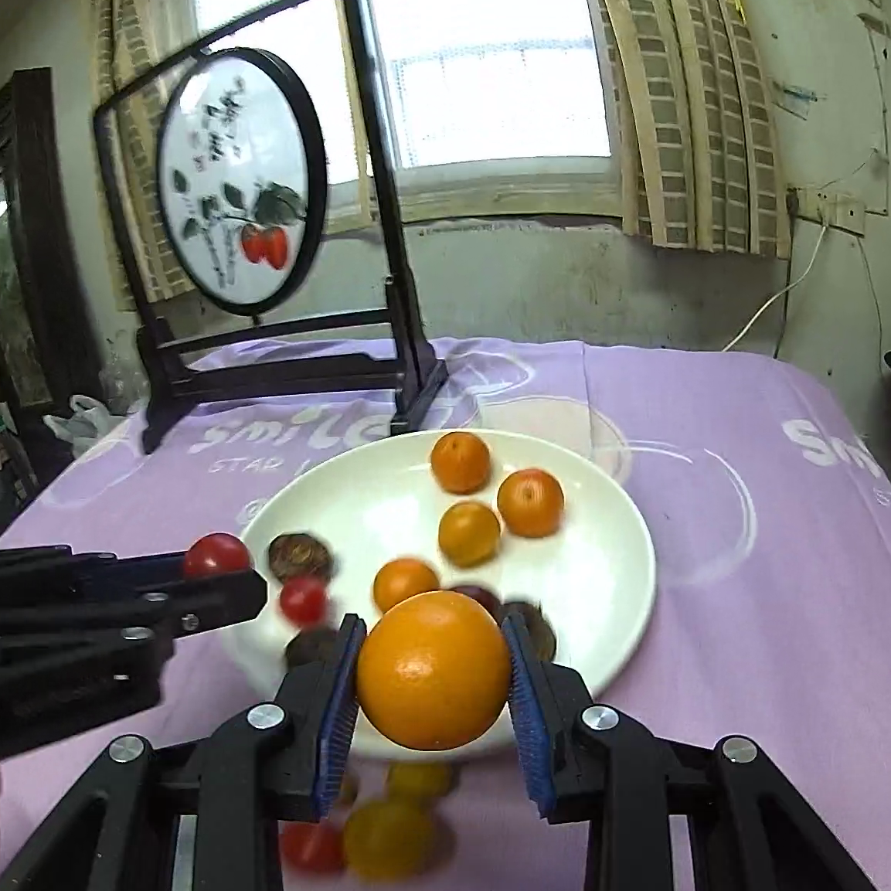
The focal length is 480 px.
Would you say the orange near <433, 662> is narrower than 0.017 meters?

No.

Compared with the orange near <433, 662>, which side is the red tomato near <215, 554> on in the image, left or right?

left

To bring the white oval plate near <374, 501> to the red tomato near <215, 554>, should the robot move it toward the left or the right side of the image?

left

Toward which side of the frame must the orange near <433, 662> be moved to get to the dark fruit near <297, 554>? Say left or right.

left

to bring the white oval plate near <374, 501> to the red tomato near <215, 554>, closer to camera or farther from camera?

closer

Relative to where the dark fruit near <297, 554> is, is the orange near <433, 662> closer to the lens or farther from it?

closer

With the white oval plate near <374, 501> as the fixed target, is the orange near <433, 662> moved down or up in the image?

up

